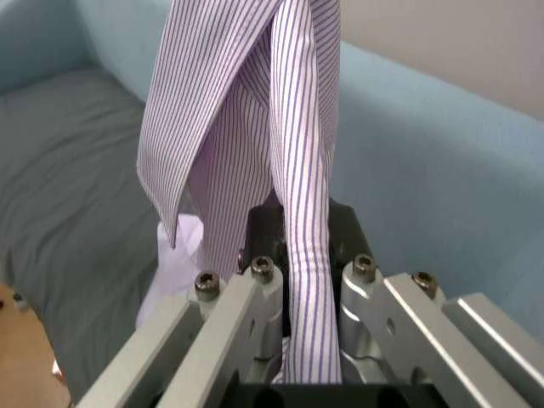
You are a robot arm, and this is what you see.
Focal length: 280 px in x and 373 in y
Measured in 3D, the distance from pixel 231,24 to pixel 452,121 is 53cm.
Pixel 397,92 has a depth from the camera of 57cm.
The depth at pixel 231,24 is 13cm.
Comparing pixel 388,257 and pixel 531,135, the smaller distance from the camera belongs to pixel 531,135.
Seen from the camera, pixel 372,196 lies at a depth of 63cm.
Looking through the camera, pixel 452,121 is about 51cm away.
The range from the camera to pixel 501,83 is 50cm.
